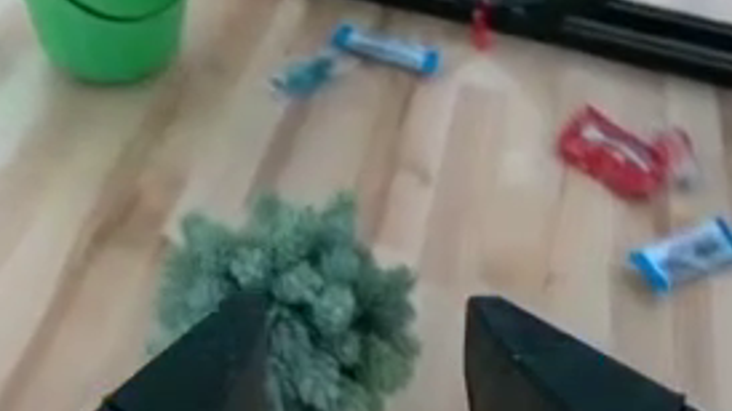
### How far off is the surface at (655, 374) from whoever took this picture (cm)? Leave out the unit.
57.8

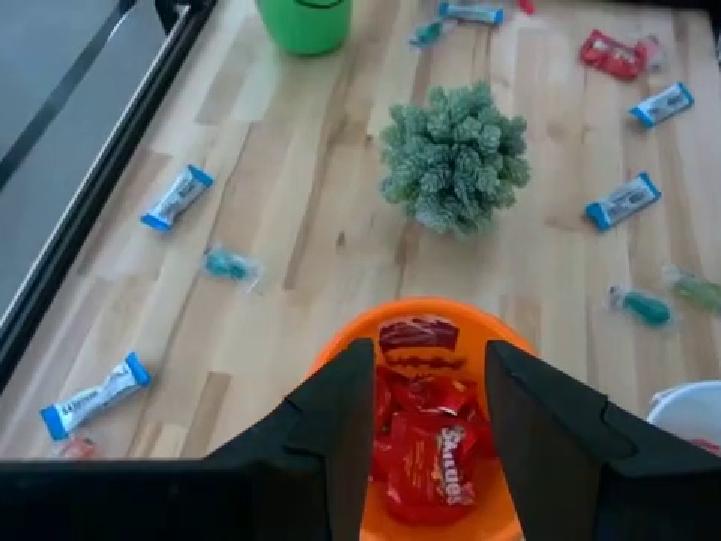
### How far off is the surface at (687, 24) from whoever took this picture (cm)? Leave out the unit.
66.9

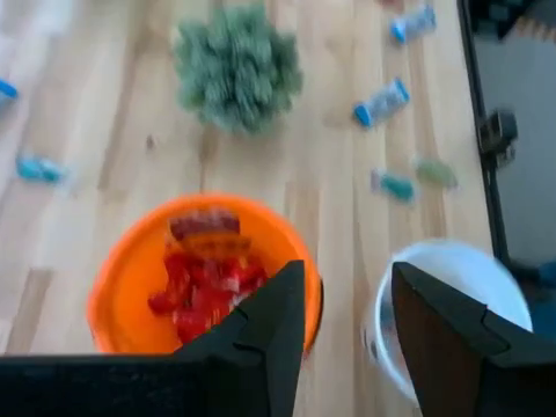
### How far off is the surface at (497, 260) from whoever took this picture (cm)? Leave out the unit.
45.4

